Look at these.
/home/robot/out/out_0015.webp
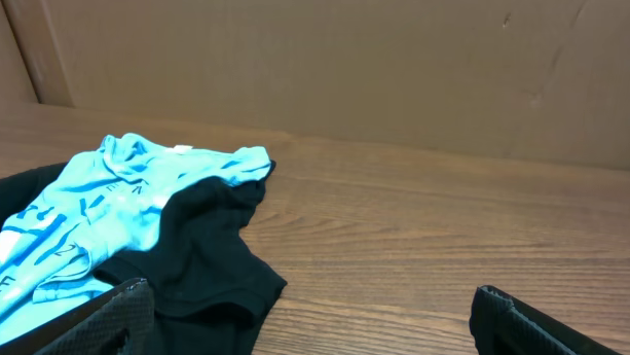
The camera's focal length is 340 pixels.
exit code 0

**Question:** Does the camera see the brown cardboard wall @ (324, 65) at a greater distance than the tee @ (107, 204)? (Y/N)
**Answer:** Y.

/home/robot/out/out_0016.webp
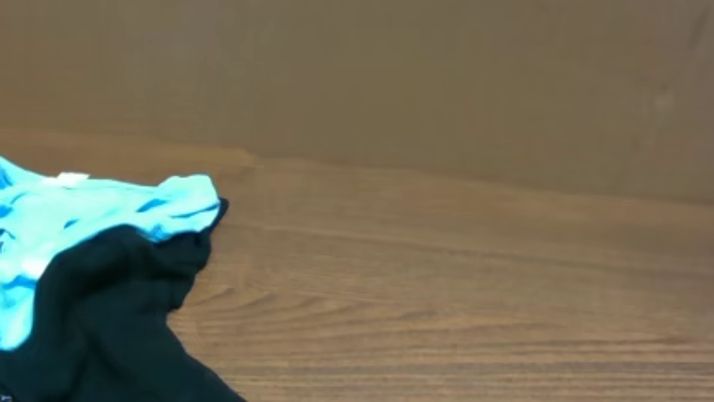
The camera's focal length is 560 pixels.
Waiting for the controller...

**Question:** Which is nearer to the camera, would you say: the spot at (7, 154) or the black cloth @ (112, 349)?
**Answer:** The black cloth @ (112, 349).

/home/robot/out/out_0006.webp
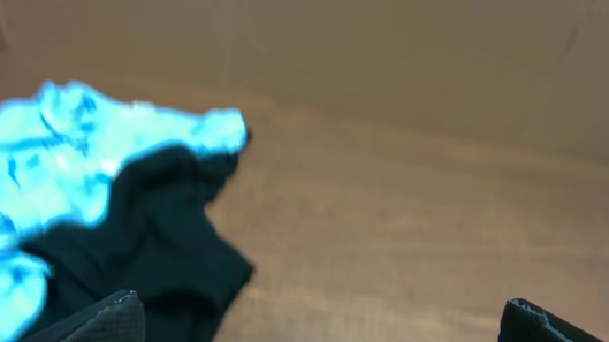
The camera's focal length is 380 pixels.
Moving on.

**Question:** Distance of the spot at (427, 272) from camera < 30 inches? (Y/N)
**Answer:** Y.

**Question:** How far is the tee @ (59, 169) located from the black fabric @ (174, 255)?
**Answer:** Around 5.0 inches.

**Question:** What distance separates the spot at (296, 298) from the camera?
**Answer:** Around 11.2 inches.

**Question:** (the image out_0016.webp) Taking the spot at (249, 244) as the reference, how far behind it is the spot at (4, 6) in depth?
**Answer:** Around 2.9 inches.

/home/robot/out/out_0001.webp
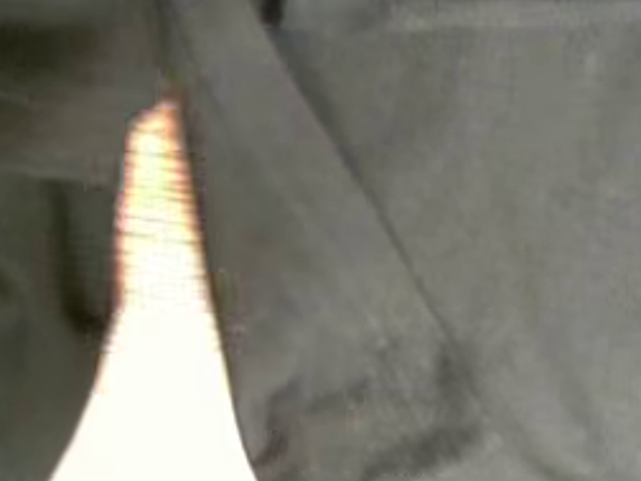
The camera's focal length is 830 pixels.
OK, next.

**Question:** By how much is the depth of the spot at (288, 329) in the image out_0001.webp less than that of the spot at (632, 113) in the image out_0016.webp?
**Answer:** 14.8 inches.

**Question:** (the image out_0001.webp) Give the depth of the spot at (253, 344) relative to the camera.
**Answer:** Around 9.5 inches.

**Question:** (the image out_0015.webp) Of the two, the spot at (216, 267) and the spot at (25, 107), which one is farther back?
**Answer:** The spot at (25, 107).

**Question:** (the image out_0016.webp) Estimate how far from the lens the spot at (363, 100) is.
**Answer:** Around 23.2 inches.

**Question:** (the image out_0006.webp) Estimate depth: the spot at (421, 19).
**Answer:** Around 20.4 inches.

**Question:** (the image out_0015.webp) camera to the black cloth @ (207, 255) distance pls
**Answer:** Around 11.9 inches.

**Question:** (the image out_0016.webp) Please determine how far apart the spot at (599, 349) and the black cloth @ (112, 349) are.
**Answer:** Around 12.6 inches.

